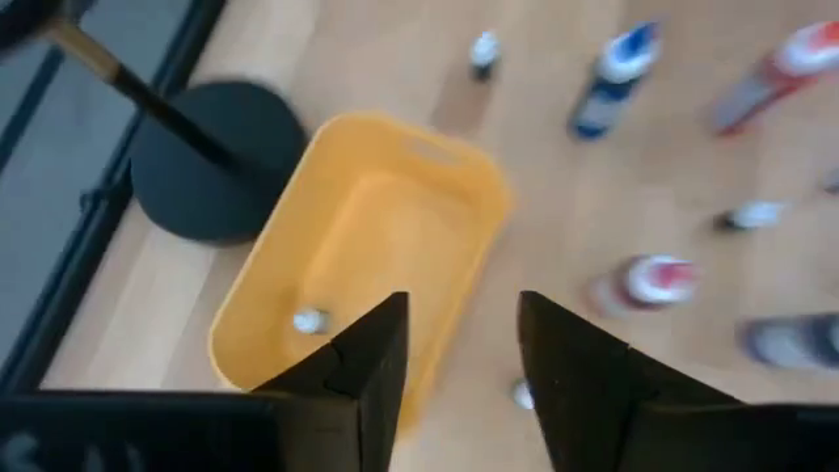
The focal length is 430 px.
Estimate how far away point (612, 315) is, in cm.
32.3
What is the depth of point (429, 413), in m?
0.321
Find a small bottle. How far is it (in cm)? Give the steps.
Position in the image: (631, 53)
Edges: (596, 66), (633, 89)
Size in pixels = √((633 − 596)² + (89 − 66)²) = 44 px
Physical size ≈ 3.1 cm
Distance = focal length × physical size / size in pixels = 430 × 3.1 / 44 = 30.3 cm
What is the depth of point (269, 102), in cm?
36.7
